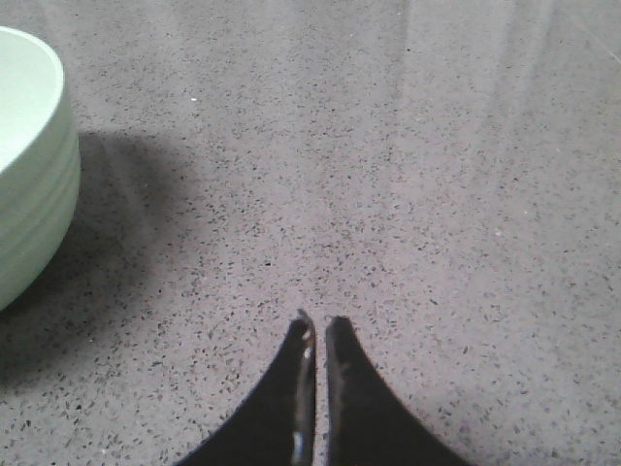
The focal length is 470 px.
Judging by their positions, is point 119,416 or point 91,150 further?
point 91,150

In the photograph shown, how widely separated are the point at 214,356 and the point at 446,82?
28.7 cm

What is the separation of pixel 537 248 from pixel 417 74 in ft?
0.645

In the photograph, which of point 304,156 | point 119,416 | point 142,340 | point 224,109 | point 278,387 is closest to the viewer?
point 278,387

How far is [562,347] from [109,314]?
8.72 inches

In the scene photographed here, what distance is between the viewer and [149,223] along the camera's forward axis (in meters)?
0.289

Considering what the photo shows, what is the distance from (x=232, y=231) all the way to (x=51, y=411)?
4.91 inches

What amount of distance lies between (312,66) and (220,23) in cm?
13.0

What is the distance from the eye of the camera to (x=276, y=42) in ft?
1.472

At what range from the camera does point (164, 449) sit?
0.648 feet

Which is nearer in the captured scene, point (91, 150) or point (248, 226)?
point (248, 226)

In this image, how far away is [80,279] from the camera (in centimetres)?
26.1

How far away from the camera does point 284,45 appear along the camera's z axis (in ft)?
1.460

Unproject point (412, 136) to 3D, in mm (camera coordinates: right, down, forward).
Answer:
(70, -62, 339)

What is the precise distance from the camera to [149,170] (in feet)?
1.066

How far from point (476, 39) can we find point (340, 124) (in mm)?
180

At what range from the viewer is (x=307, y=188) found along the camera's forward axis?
30.5cm

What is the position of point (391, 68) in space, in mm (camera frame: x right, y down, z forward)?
(66, -132, 407)

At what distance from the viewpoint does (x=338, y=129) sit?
0.350 m

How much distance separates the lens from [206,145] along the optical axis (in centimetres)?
34.2

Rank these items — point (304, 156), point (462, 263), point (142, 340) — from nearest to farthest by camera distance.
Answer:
point (142, 340)
point (462, 263)
point (304, 156)

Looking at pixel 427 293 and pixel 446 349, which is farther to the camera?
pixel 427 293

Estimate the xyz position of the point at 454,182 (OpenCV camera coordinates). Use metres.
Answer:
(0.090, -0.026, 0.304)
